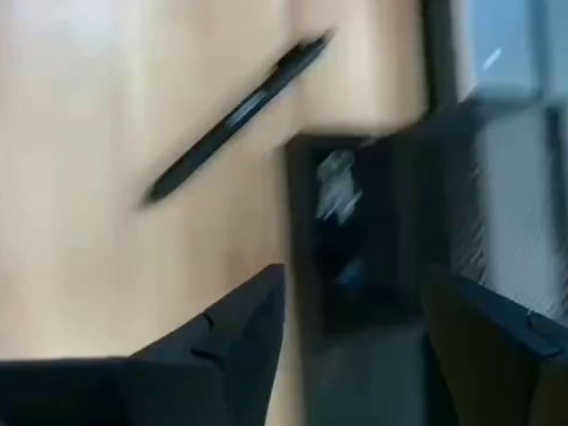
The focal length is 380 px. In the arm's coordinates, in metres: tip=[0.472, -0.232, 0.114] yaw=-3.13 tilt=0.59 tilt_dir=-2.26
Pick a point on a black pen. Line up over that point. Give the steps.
Black pen: pixel (301, 55)
Where the gripper would land: (260, 261)
Gap right in the image ≈ 0.020 m
Gap up in the image ≈ 0.121 m
Image right, in the arm's axes = (cos(yaw), sin(yaw)) = (cos(-3.13), sin(-3.13)) = (-1.000, -0.012)
Image up, in the arm's axes = (-sin(yaw), cos(yaw)) = (0.012, -1.000)
Move = gap right × image right + gap up × image up = 0.020 × (-1.000, -0.012) + 0.121 × (0.012, -1.000) = (-0.019, -0.121) m
Goal = tip + move = (0.472, -0.232) + (-0.019, -0.121) = (0.453, -0.353) m
Length of the move = √((-0.019)² + (-0.121)²) = 0.122 m
Lined up already (within 0.02 m)? 0.122 ≥ 0.02, so no
